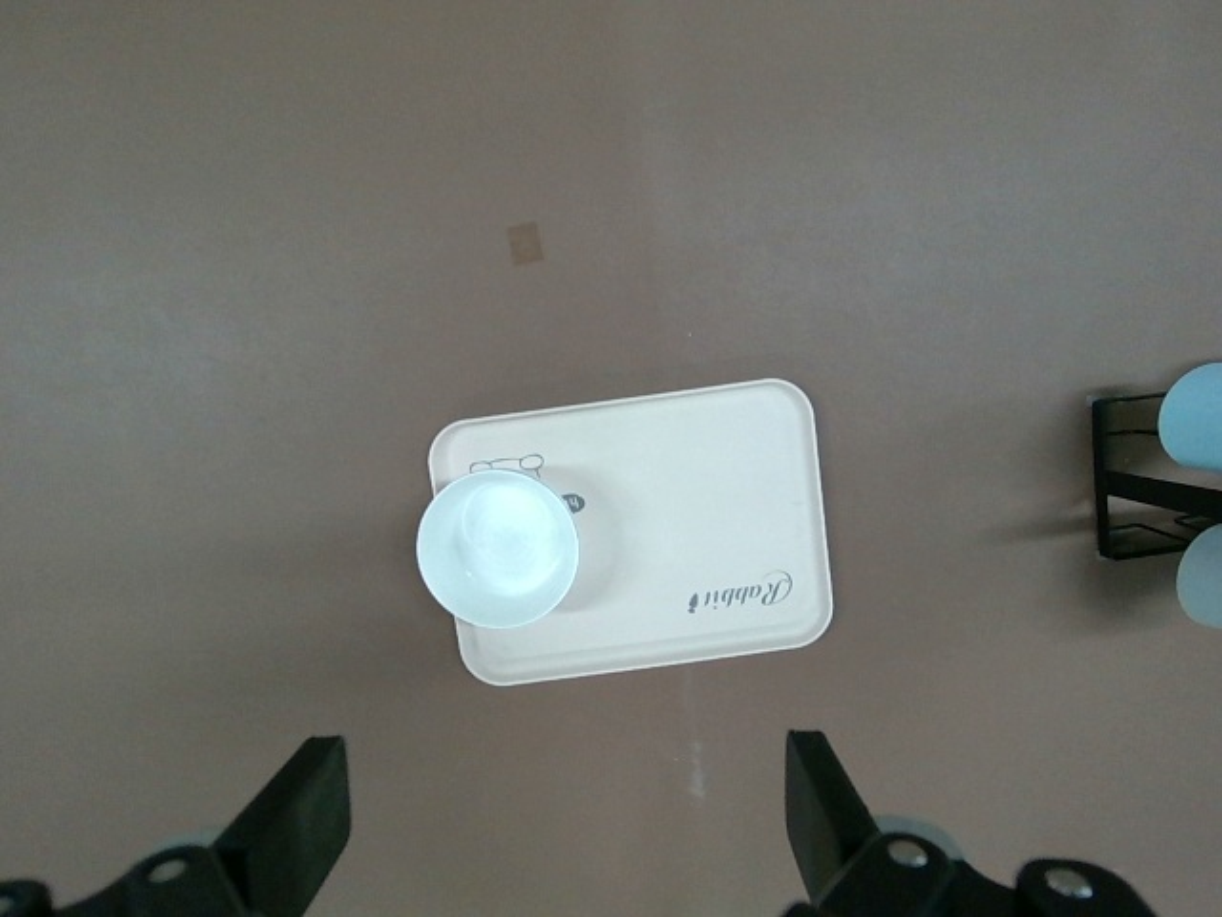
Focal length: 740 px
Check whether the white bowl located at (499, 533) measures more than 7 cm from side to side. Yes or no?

yes

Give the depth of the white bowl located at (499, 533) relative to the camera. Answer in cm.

58.1 cm

